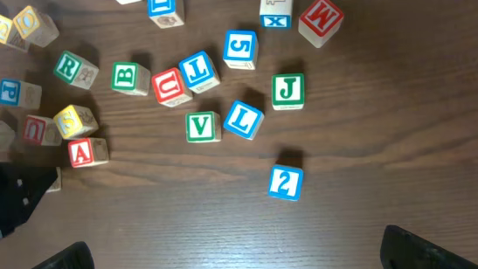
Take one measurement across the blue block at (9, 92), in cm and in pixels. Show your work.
Actual size ~ 2.9 cm
Edges: (8, 103), (11, 79)
Size in pixels = sqrt((11 - 8)**2 + (103 - 79)**2) = 24 px
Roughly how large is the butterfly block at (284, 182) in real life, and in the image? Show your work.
Actual size ~ 3.1 cm
Edges: (269, 180), (302, 186)
Size in pixels = sqrt((302 - 269)**2 + (186 - 180)**2) = 34 px
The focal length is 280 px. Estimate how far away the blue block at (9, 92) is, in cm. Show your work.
Depth = focal length * actual size / size in pixels = 280 * 2.9 / 24 = 33.8 cm
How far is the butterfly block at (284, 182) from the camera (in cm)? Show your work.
Depth = focal length * actual size / size in pixels = 280 * 3.1 / 34 = 25.5 cm
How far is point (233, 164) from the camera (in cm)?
31.4
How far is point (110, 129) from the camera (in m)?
0.344
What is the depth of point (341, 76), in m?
0.290
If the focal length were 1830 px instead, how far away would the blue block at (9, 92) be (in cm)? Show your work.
Depth = focal length * actual size / size in pixels = 1830 * 2.9 / 24 = 221.1 cm
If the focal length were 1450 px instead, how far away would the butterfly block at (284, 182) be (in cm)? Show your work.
Depth = focal length * actual size / size in pixels = 1450 * 3.1 / 34 = 132.2 cm
